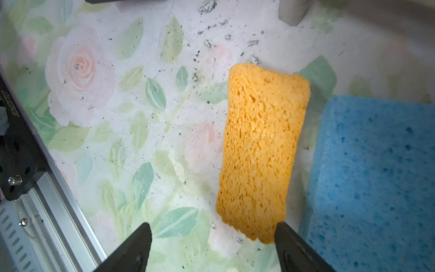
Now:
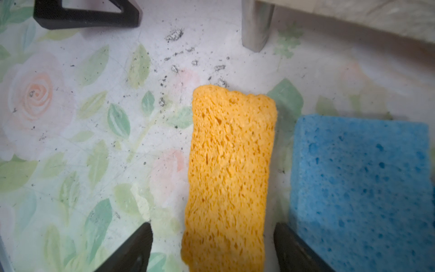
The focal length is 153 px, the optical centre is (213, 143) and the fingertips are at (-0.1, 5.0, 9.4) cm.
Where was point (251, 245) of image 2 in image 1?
[274, 205]
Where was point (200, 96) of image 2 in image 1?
[236, 74]
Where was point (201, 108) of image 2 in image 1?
[237, 86]
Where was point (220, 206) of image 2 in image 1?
[249, 173]
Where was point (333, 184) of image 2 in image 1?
[355, 162]
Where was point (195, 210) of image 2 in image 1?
[228, 175]
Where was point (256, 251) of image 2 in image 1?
[278, 210]
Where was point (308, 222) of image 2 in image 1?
[326, 193]
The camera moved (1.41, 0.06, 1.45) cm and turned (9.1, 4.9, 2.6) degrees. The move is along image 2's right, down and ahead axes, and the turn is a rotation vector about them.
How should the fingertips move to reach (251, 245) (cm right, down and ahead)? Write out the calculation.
Match in image 1: (274, 205)
Lens distortion: small
Corrected for the turn = (274, 205) rotated by (-9.1, -4.9, -2.6) degrees = (267, 230)
Shift in x = 267 - 251 = 16 px
Pixels from centre = 267 - 213 = 54 px
Depth = (focal length * move right - pixels from centre * move ahead) / shift = (153 * 1.41 - 54 * 1.45) / 16 = (215.73 - 78.3) / 16 = 137.43 / 16 = 8.6 cm
Right of the camera: about 2.1 cm
Down from the camera: about 5.4 cm
Offset = (right, down, depth) - fingertips = (2.1, 5.4, 8.6) - (-0.1, 5.0, 9.4) = (2.2, 0.4, -0.8) cm
If I closed now, would that point be between the fingertips? maybe
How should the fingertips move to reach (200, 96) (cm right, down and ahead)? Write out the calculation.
Match in image 1: (236, 74)
Lens distortion: small
Corrected for the turn = (236, 74) rotated by (-9.1, -4.9, -2.6) degrees = (219, 101)
Shift in x = 219 - 200 = 19 px
Pixels from centre = 219 - 213 = 6 px
Depth = (focal length * move right - pixels from centre * move ahead) / shift = (153 * 1.41 - 6 * 1.45) / 19 = (215.73 - 8.7) / 19 = 207.03 / 19 = 10.9 cm
Right of the camera: about -1.0 cm
Down from the camera: about -3.2 cm
Offset = (right, down, depth) - fingertips = (-1.0, -3.2, 10.9) - (-0.1, 5.0, 9.4) = (-0.9, -8.2, 1.5) cm
If I closed now, would that point be between the fingertips? no
